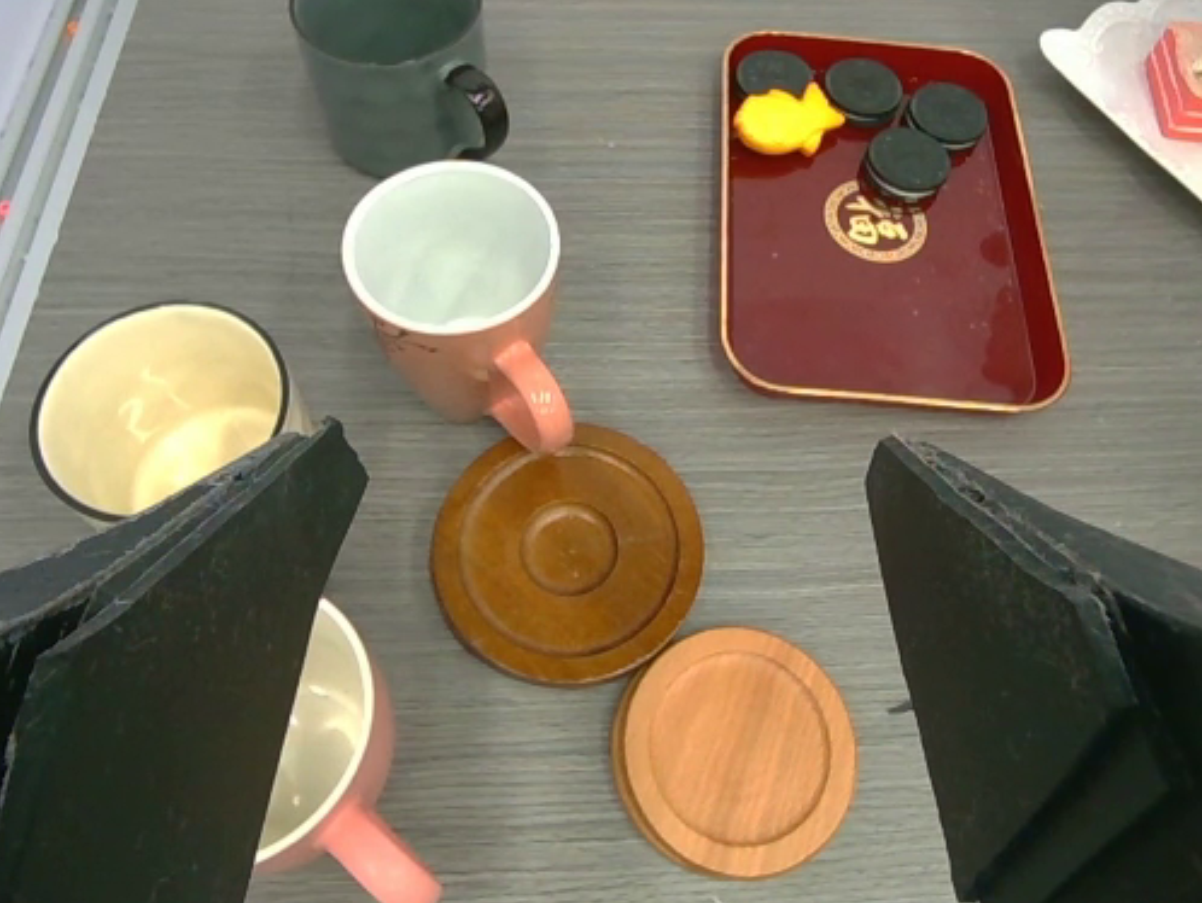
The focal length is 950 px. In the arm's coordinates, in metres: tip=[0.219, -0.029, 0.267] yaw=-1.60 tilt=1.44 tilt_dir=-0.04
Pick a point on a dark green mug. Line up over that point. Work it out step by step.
Dark green mug: at (389, 8)
Where the gripper would land: (578, 743)
Offset right in the image ≈ -0.107 m
Offset up in the image ≈ 0.344 m
Image right, in the arm's axes = (cos(yaw), sin(yaw)) = (cos(-1.60), sin(-1.60)) = (-0.029, -1.000)
Image up, in the arm's axes = (-sin(yaw), cos(yaw)) = (1.000, -0.029)
Move = offset right · image right + offset up · image up = -0.107 · (-0.029, -1.000) + 0.344 · (1.000, -0.029) = (0.347, 0.097) m
New position = tip + move = (0.219, -0.029) + (0.347, 0.097) = (0.566, 0.068) m
Length of the move = √(0.347² + 0.097²) = 0.360 m
Lined up already (within 0.02 m)? 0.360 ≥ 0.02, so no
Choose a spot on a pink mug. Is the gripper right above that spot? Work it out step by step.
Pink mug: at (452, 237)
Where the gripper would land: (578, 743)
Offset right in the image ≈ -0.060 m
Offset up in the image ≈ 0.190 m
Image right, in the arm's axes = (cos(yaw), sin(yaw)) = (cos(-1.60), sin(-1.60)) = (-0.029, -1.000)
Image up, in the arm's axes = (-sin(yaw), cos(yaw)) = (1.000, -0.029)
Move = offset right · image right + offset up · image up = -0.060 · (-0.029, -1.000) + 0.190 · (1.000, -0.029) = (0.192, 0.054) m
New position = tip + move = (0.219, -0.029) + (0.192, 0.054) = (0.411, 0.025) m
Length of the move = √(0.192² + 0.054²) = 0.199 m
Lined up (within 0.02 m)? 0.199 ≥ 0.02, so no
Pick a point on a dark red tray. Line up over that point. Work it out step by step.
Dark red tray: at (935, 315)
Where the gripper would land: (578, 743)
Offset right in the image ≈ 0.174 m
Offset up in the image ≈ 0.201 m
Image right, in the arm's axes = (cos(yaw), sin(yaw)) = (cos(-1.60), sin(-1.60)) = (-0.029, -1.000)
Image up, in the arm's axes = (-sin(yaw), cos(yaw)) = (1.000, -0.029)
Move = offset right · image right + offset up · image up = 0.174 · (-0.029, -1.000) + 0.201 · (1.000, -0.029) = (0.196, -0.180) m
New position = tip + move = (0.219, -0.029) + (0.196, -0.180) = (0.415, -0.209) m
Length of the move = √(0.196² + (-0.180)²) = 0.266 m
Lined up already (within 0.02 m)? 0.266 ≥ 0.02, so no
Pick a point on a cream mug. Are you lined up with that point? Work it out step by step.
Cream mug: at (170, 389)
Where the gripper would land: (578, 743)
Offset right in the image ≈ -0.167 m
Offset up in the image ≈ 0.122 m
Image right, in the arm's axes = (cos(yaw), sin(yaw)) = (cos(-1.60), sin(-1.60)) = (-0.029, -1.000)
Image up, in the arm's axes = (-sin(yaw), cos(yaw)) = (1.000, -0.029)
Move = offset right · image right + offset up · image up = -0.167 · (-0.029, -1.000) + 0.122 · (1.000, -0.029) = (0.127, 0.163) m
New position = tip + move = (0.219, -0.029) + (0.127, 0.163) = (0.346, 0.134) m
Length of the move = √(0.127² + 0.163²) = 0.207 m
Lined up (within 0.02 m)? 0.207 ≥ 0.02, so no
